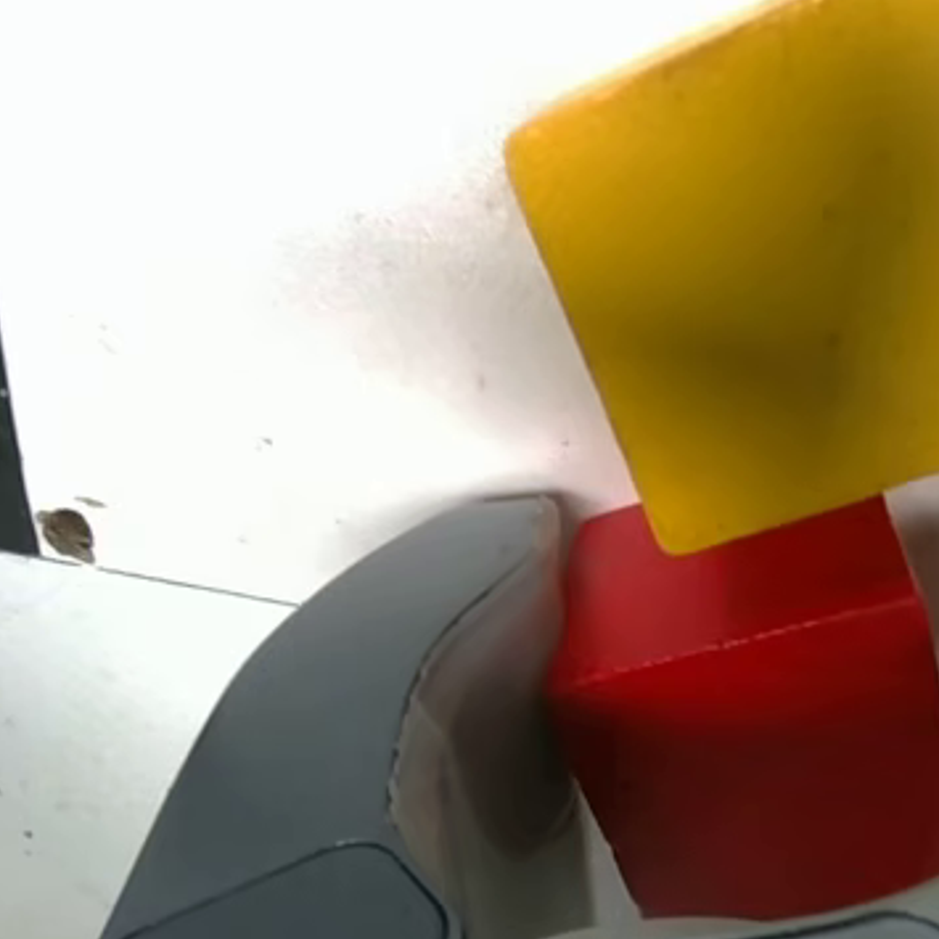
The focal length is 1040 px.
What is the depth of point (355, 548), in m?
0.149
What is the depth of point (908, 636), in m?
0.104
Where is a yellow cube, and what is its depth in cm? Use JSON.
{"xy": [800, 218], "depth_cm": 8.1}
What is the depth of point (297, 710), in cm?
8.9
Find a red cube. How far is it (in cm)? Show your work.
Position in the image: (747, 702)
Edges: (563, 744), (933, 665)
Size in pixels = √((933 - 563)² + (744 - 665)²) = 378 px
Physical size ≈ 4.0 cm
Depth = focal length · physical size / size in pixels = 1040 · 4.0 / 378 = 11.0 cm
